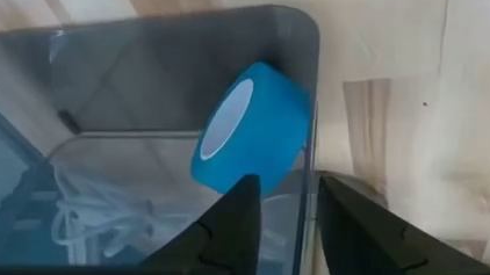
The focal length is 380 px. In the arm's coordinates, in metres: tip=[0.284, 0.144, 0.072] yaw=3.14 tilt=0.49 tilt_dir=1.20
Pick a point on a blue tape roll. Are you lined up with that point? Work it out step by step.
Blue tape roll: pixel (252, 139)
Going straight down, the gripper lands at: (316, 30)
Gap right in the image ≈ -0.019 m
Gap up in the image ≈ -0.022 m
Image right, in the arm's axes = (cos(yaw), sin(yaw)) = (cos(3.14), sin(3.14)) = (-1.000, 0.002)
Image up, in the arm's axes = (-sin(yaw), cos(yaw)) = (-0.002, -1.000)
Move = gap right × image right + gap up × image up = -0.019 × (-1.000, 0.002) + (-0.022) × (-0.002, -1.000) = (0.019, 0.022) m
Goal = tip + move = (0.284, 0.144) + (0.019, 0.022) = (0.303, 0.166) m
Length of the move = √(0.019² + 0.022²) = 0.029 m
Lined up (within 0.02 m)? 0.029 ≥ 0.02, so no
